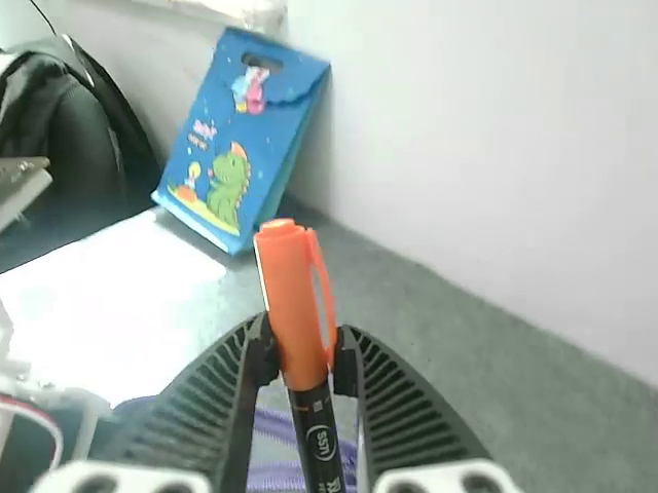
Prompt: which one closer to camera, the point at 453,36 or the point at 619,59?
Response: the point at 619,59

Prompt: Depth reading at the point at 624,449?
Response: 413 millimetres

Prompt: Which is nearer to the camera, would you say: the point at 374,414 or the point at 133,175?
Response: the point at 374,414

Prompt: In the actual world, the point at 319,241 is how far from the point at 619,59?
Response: 401 millimetres

